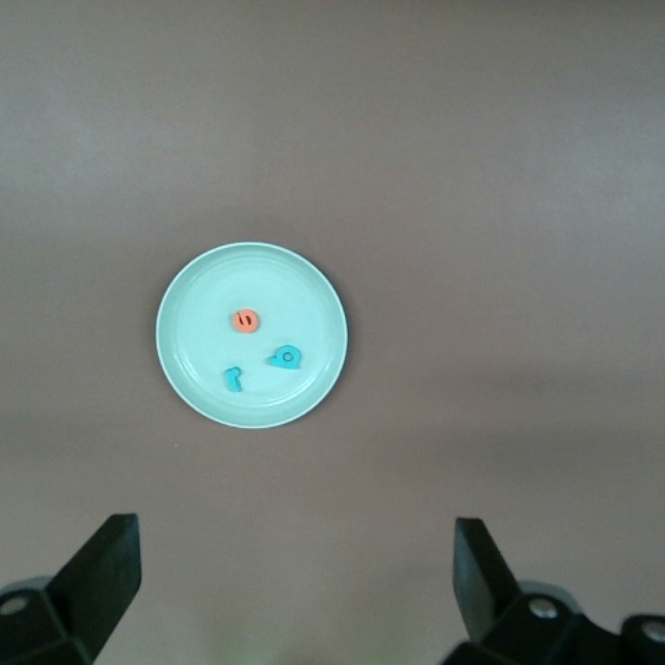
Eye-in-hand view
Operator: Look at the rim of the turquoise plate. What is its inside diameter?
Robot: Approximately 187 millimetres.
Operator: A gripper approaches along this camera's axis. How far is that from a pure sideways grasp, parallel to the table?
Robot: Approximately 80°.
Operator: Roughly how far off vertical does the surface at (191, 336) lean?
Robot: Approximately 78°.
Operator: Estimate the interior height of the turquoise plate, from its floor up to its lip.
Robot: Approximately 20 millimetres.
